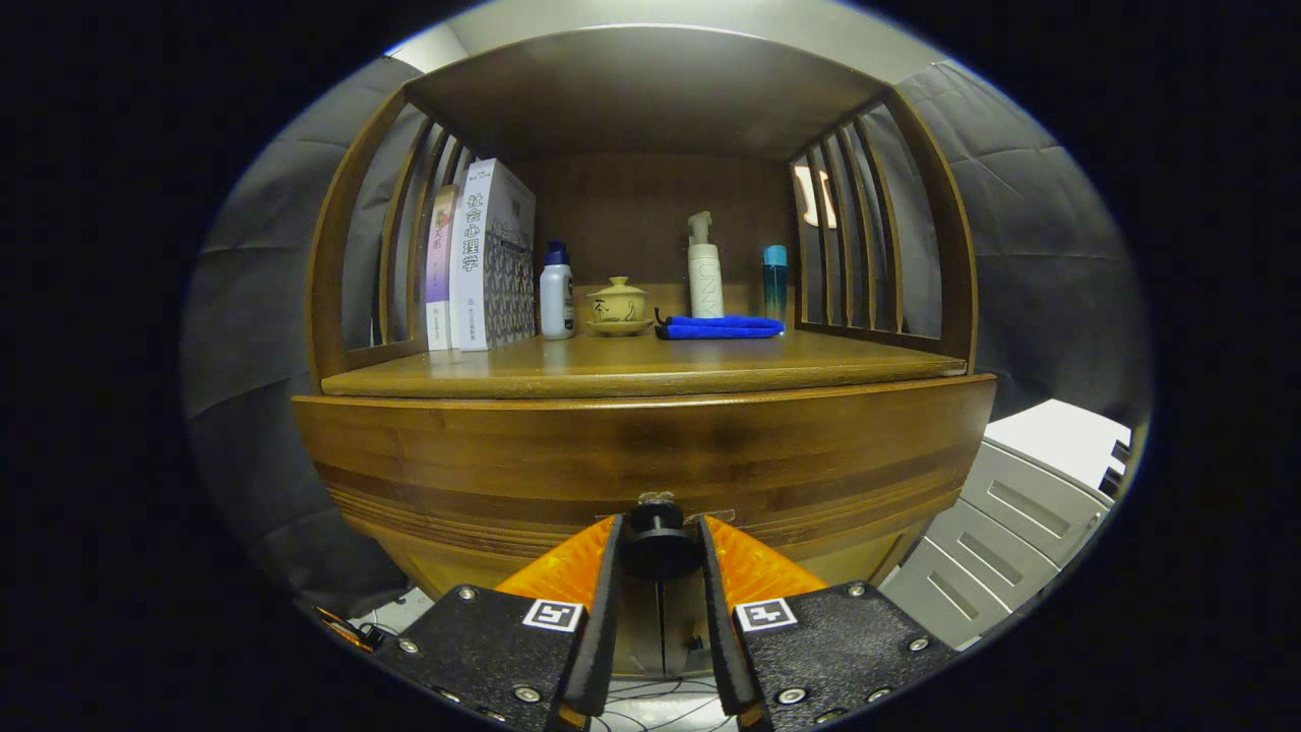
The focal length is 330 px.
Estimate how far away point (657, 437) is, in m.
0.166
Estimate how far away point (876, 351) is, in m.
0.256
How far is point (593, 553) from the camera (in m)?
0.110
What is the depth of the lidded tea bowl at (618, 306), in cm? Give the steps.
Actual size ≈ 7.0 cm
Edges: (590, 306), (646, 306)
Size in the image = 646 − 590 = 56 px
Depth = focal length × actual size ÷ size in the image = 330 × 7.0 ÷ 56 = 41.2 cm
